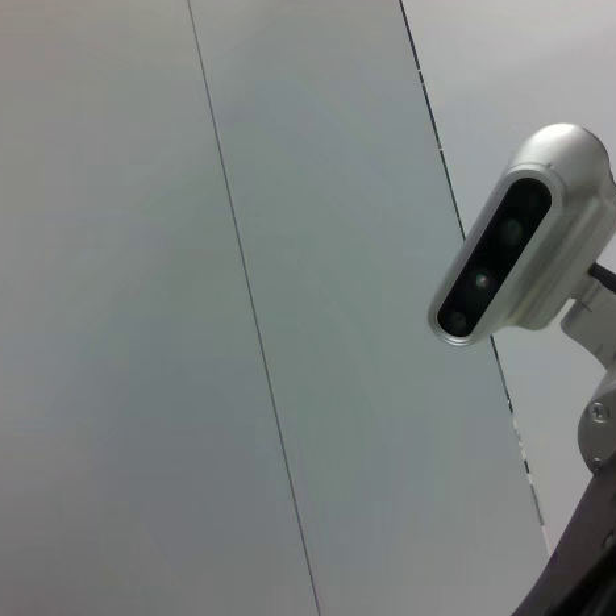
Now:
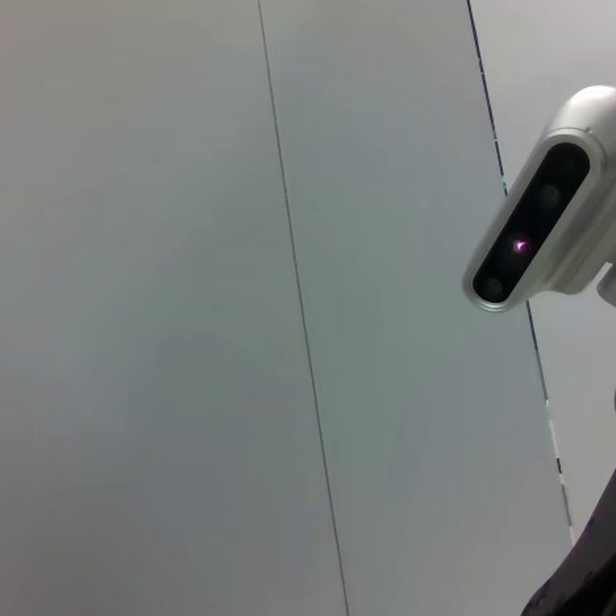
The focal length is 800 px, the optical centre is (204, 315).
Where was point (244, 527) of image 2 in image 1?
[211, 554]
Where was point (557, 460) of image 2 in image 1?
[524, 461]
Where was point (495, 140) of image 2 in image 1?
[440, 149]
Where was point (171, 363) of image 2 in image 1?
[126, 393]
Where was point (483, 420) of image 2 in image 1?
[448, 426]
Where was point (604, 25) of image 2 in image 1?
[537, 31]
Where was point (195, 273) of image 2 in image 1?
[146, 300]
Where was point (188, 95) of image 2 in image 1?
[128, 123]
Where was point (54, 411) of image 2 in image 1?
[6, 451]
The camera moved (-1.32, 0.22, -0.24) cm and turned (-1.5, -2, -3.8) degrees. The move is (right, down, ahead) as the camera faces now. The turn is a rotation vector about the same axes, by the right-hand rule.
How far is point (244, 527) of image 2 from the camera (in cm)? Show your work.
In image 1: (211, 554)
Lens distortion: small
Corrected for the turn = (211, 554) rotated by (1.5, 2, 3.8) degrees = (224, 532)
Parallax in x = 224 - 244 = -20 px
Pixels from centre = 224 - 204 = 20 px
Depth = (focal length × move right - pixels from centre × move ahead) / parallax = (800 × (-1.32) - 20 × (-0.24)) / (-20) = (-1056 - (-4.8)) / (-20) = -1051.2 / (-20) = 52.6 cm
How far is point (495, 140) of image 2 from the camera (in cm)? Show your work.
In image 1: (440, 149)
Lens distortion: small
Corrected for the turn = (440, 149) rotated by (1.5, 2, 3.8) degrees = (484, 142)
Parallax in x = 484 - 495 = -11 px
Pixels from centre = 484 - 204 = 280 px
Depth = (focal length × move right - pixels from centre × move ahead) / parallax = (800 × (-1.32) - 280 × (-0.24)) / (-11) = (-1056 - (-67.2)) / (-11) = -988.8 / (-11) = 89.9 cm
